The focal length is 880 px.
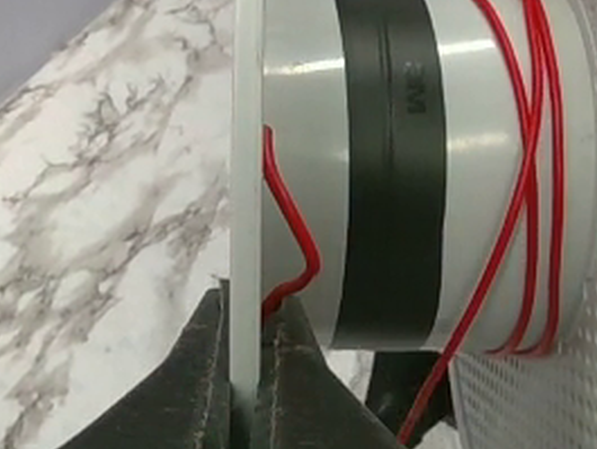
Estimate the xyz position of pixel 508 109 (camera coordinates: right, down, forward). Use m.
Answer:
(0.036, -0.020, 0.150)

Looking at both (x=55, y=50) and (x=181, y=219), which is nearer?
(x=181, y=219)

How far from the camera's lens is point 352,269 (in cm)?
15.4

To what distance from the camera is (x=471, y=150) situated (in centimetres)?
14.9

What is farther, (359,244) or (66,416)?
(66,416)

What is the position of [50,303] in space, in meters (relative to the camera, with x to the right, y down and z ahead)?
(-0.204, 0.065, 0.728)

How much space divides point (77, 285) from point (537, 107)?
63.6cm

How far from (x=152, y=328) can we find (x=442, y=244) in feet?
1.932

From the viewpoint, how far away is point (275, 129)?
14.8cm

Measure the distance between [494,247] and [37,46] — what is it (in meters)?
0.793

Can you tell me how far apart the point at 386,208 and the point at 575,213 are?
3.2cm

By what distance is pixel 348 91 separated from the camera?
0.491 feet

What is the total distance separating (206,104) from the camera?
0.855 metres

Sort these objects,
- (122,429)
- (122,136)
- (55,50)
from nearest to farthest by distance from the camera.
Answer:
(122,429) < (122,136) < (55,50)

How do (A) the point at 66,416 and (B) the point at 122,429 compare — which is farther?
(A) the point at 66,416

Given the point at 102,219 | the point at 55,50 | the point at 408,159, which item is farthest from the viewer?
the point at 55,50

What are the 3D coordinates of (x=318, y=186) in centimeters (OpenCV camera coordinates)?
(0.3, -0.7, 14.9)

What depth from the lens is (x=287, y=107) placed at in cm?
14.9

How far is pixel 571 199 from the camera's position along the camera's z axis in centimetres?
14.8

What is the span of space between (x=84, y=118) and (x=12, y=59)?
0.304 ft

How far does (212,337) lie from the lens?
4.67 inches

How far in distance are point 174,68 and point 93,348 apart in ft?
1.017

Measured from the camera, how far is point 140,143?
0.825m
